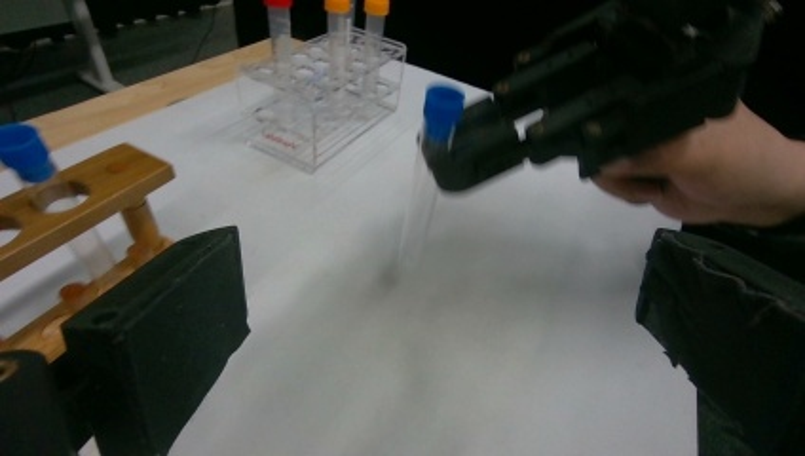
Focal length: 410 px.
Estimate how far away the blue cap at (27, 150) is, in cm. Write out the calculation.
Physical span ≈ 2.2 cm
Edge pixels: (27, 126), (27, 181)
Apparent span = 181 - 126 = 55 px
Distance = focal length * physical span / apparent span = 410 * 2.2 / 55 = 16.4 cm
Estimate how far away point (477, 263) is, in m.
0.311
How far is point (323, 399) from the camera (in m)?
0.222
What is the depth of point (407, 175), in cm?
38.2
